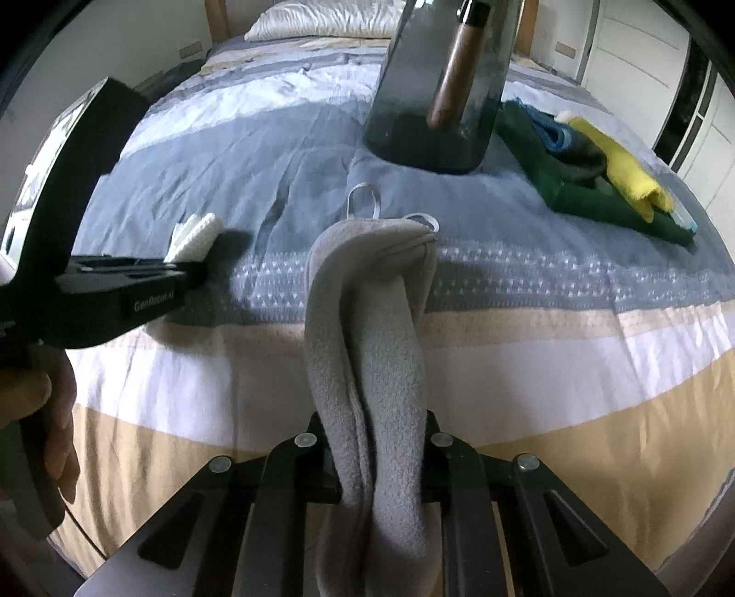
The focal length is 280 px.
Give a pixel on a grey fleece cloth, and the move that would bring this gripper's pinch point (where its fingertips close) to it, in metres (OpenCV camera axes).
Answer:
[367, 321], offset (-0.002, -0.034, -0.039)

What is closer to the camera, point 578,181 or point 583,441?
point 583,441

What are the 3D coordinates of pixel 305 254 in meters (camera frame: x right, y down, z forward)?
(-0.044, -0.040, 0.185)

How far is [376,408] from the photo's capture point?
0.255 feet

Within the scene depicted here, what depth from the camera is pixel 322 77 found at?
429mm

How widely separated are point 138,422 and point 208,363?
7.0 cm

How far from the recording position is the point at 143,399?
0.137 m

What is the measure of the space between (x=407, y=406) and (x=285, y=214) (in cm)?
18.2

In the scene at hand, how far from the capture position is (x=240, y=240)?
194 millimetres

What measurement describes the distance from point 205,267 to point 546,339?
233 millimetres

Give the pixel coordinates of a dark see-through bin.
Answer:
(437, 92)

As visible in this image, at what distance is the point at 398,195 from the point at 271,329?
0.460ft

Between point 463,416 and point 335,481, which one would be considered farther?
point 463,416

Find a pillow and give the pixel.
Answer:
(321, 18)

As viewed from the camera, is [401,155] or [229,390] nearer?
[229,390]

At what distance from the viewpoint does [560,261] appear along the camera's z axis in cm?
18.5

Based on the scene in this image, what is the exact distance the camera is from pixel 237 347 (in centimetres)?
15.4

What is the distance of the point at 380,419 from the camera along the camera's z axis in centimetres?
7.6

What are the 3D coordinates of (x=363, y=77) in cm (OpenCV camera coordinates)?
(-1.6, -45.3, 40.9)

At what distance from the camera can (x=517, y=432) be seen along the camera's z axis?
5.07 inches
